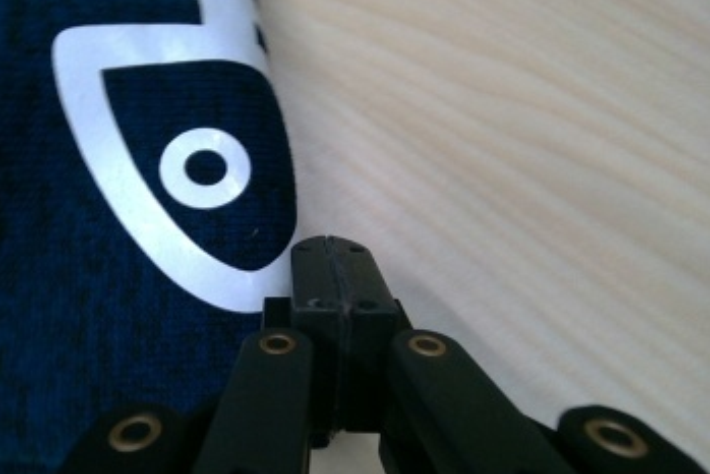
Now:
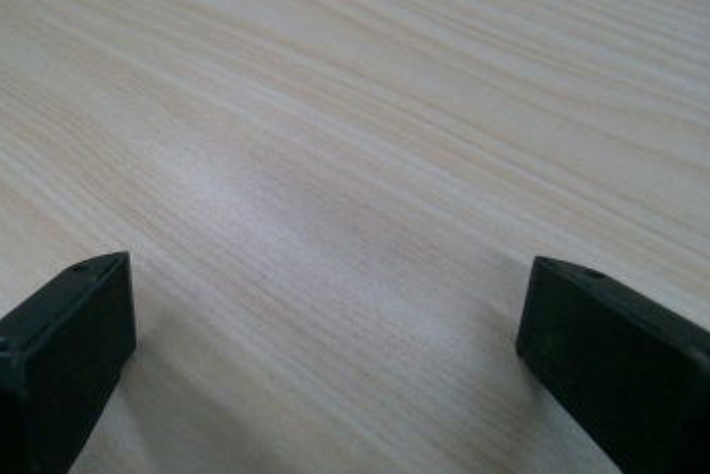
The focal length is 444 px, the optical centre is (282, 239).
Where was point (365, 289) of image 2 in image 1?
out of view
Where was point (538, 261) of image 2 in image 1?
on the gripper
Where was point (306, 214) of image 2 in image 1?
out of view
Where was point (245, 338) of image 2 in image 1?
out of view
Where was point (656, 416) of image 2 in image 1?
on the gripper
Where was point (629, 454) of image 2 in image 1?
on the gripper
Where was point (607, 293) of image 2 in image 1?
on the gripper
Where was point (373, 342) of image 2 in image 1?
out of view
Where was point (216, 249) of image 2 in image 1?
out of view
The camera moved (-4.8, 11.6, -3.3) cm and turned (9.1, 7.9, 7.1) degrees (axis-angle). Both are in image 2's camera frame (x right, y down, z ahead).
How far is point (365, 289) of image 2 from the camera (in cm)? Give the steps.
Same point in image 1: out of view, so can't triangulate
Depth by eye: about 10.9 cm
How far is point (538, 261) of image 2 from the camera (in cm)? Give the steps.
Same point in image 1: it moves with the camera, so can't triangulate
Depth by eye: about 8.3 cm
